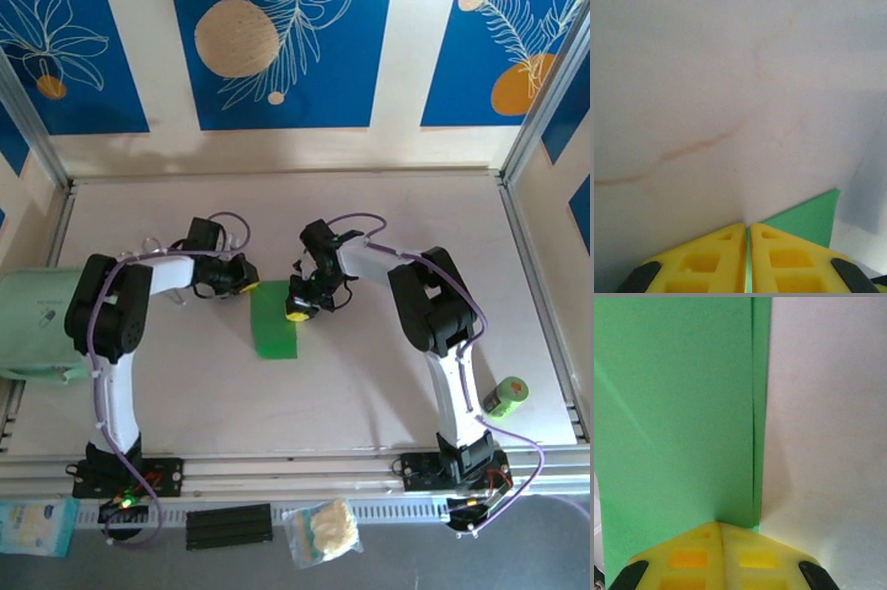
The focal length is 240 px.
Input: Give me the in-plane correction for aiming the gripper at the sheet at pixel 673,408. Use a full sentence.
Output: To aim the arm at the sheet at pixel 673,408, jog it 1.5cm to the left and 5.1cm up.
